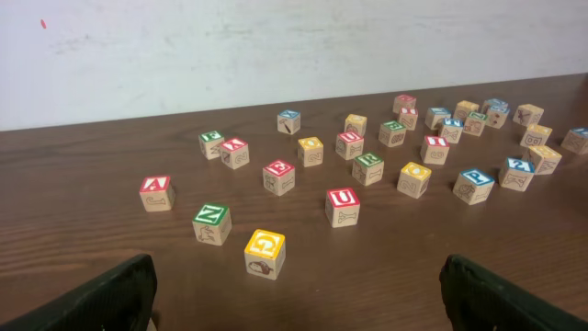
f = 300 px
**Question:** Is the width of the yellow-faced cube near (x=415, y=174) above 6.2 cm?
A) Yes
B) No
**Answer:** B

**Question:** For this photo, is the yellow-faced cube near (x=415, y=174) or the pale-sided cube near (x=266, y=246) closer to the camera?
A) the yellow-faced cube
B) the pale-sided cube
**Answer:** B

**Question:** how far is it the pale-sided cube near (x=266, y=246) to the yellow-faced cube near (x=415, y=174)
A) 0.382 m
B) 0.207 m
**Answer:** B

